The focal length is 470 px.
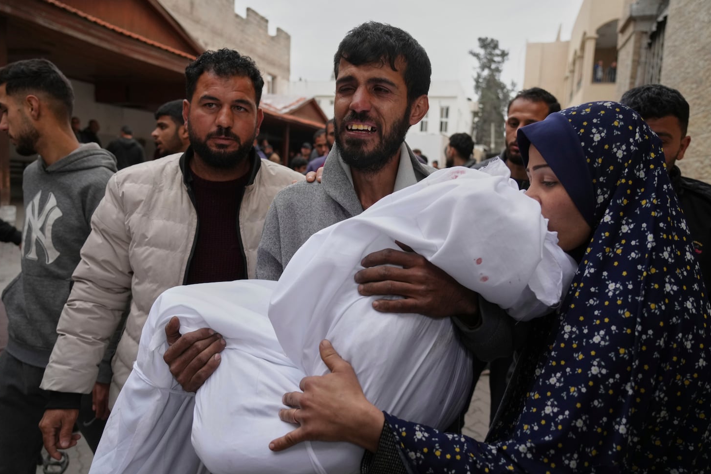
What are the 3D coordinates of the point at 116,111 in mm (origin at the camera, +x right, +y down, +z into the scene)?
(-6807, -3570, 13377)

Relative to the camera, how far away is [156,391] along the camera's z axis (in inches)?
54.5

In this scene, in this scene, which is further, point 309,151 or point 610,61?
point 610,61

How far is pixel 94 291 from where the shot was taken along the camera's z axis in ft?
6.59

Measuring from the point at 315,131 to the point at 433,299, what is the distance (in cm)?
1842

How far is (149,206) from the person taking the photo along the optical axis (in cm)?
202

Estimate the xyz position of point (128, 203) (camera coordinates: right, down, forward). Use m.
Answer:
(-0.96, -0.14, 2.01)

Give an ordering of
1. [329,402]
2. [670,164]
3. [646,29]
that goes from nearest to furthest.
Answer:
[329,402]
[670,164]
[646,29]

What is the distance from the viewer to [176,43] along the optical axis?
43.5ft

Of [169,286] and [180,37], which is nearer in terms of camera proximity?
[169,286]

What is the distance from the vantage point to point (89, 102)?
12.4 meters

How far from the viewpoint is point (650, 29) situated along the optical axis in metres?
9.03

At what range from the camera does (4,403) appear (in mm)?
2323

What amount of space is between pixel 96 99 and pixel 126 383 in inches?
529

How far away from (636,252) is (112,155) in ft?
8.91

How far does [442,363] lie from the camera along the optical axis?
1.19 meters

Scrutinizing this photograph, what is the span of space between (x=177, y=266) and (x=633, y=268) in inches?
65.0

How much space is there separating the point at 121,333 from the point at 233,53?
1.42 meters

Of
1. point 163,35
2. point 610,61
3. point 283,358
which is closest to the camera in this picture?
point 283,358

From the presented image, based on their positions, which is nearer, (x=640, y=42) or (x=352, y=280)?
(x=352, y=280)

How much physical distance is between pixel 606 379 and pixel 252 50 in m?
25.6

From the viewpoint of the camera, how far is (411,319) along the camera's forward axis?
1.12m

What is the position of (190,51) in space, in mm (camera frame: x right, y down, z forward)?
(-4876, -5501, 13865)
